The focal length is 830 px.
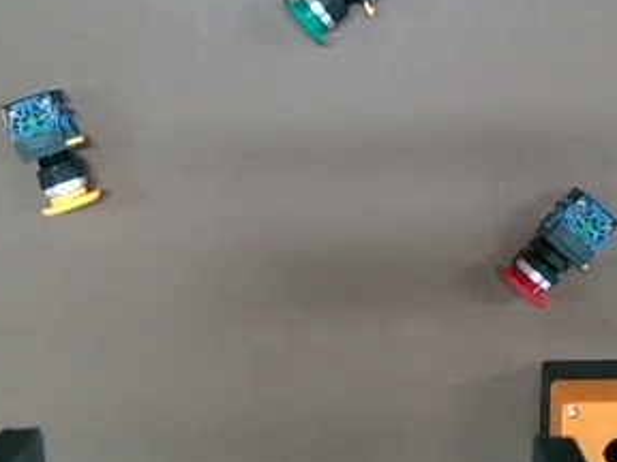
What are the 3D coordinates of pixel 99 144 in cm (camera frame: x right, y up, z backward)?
(-14.0, 5.9, -56.4)

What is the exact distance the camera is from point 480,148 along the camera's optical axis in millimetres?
546

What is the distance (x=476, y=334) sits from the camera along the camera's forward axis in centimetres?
58.4

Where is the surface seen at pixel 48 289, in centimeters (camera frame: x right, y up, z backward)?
(-18.2, -4.0, -59.6)

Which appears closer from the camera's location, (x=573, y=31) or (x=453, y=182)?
(x=573, y=31)

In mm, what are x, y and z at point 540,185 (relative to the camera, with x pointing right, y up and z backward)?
(156, 31, -550)

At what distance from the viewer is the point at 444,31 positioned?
0.526m

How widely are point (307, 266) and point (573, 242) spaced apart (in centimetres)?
17.8

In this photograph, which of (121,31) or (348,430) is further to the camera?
(348,430)

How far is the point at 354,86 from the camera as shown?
541 millimetres

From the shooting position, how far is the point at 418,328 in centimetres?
58.5

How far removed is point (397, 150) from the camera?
1.806 ft

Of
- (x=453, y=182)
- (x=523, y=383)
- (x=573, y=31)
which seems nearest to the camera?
(x=573, y=31)

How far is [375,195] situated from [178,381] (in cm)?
19.6

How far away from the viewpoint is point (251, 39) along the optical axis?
0.537 m

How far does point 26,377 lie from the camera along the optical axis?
616 mm

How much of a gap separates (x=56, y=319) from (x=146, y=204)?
10.9 centimetres

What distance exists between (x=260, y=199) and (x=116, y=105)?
115 millimetres

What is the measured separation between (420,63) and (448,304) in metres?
0.169

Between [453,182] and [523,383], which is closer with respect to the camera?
[453,182]

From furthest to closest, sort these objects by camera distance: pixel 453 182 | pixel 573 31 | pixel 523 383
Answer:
pixel 523 383
pixel 453 182
pixel 573 31

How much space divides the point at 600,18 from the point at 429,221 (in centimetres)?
17.5

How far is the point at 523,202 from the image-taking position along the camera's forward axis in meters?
0.554
